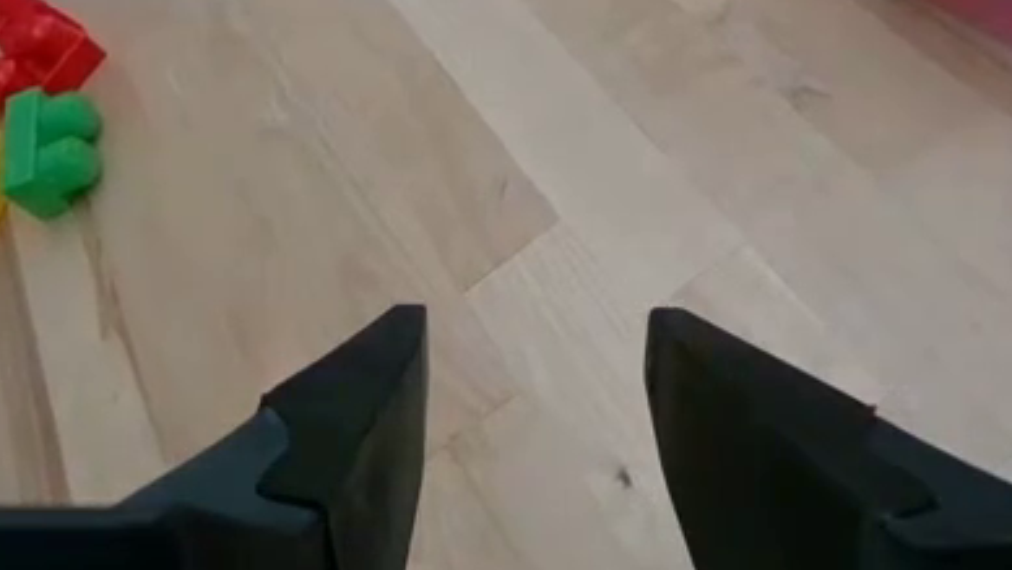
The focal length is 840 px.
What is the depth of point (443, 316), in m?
0.329
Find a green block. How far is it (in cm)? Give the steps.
Pixel: (50, 131)
Endpoints: (49, 220), (54, 97)
Size in pixels = √((54 - 49)² + (220 - 97)²) = 123 px
True size ≈ 6.4 cm
Depth = focal length · true size / size in pixels = 840 · 6.4 / 123 = 43.7 cm
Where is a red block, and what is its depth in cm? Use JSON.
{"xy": [50, 58], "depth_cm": 46.8}
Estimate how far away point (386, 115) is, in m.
0.389
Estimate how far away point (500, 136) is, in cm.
35.9
